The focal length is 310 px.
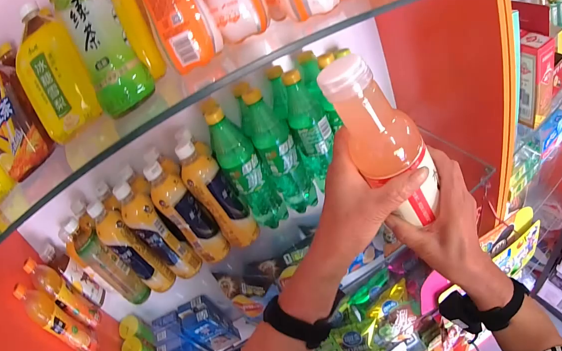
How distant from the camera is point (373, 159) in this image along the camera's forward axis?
0.815 ft

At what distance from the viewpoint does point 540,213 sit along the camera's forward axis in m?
1.13

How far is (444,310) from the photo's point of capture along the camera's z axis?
0.31 metres

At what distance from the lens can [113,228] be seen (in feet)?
1.51

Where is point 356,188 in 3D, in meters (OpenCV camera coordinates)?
(0.063, 0.011, 0.251)

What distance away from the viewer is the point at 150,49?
1.066 feet

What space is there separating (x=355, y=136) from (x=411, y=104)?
498 millimetres

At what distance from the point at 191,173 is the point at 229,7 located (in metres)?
0.26

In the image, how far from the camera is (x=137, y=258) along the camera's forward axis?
1.625 feet

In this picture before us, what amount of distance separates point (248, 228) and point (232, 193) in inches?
2.65

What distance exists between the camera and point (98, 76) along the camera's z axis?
9.85 inches

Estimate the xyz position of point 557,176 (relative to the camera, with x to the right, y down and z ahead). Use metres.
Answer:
(1.237, 0.033, 0.968)

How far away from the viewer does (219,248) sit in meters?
0.55

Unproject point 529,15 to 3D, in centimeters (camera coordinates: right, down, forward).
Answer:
(49.0, -31.9, 40.0)

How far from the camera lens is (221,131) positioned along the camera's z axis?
459mm
